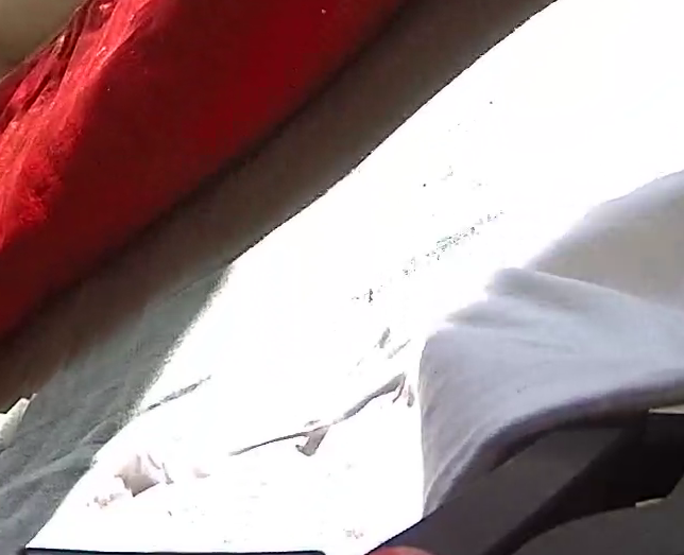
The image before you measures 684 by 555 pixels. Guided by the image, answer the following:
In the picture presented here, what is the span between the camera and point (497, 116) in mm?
379

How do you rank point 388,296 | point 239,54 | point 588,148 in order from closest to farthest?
point 588,148, point 388,296, point 239,54

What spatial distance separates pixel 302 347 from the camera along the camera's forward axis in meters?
0.393

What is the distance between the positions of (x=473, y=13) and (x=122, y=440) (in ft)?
1.091

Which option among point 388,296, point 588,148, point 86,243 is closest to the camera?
point 588,148

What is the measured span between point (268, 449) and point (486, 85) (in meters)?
0.212

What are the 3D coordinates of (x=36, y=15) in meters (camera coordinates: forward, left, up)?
(2.311, 0.972, 0.840)

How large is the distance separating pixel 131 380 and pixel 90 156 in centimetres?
19.7

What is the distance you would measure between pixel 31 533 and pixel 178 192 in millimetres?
275

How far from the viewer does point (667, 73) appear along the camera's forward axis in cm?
30.9

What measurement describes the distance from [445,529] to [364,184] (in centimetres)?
37.4

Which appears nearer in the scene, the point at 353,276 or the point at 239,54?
the point at 353,276

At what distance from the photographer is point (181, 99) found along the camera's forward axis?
0.550m

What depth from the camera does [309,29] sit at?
0.501 metres

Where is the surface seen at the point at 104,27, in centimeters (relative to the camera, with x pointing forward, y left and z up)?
(80.4, 25.5, 27.2)

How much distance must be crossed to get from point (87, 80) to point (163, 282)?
8.55 inches

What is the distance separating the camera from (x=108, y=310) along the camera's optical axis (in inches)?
23.80

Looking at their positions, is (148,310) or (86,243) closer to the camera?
(148,310)

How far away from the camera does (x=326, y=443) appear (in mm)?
333

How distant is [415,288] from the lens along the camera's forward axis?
0.355m

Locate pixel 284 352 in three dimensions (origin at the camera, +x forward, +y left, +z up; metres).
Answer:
(0.404, 0.029, -0.039)

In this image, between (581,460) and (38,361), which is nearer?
(581,460)

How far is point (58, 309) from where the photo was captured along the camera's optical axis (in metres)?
0.689
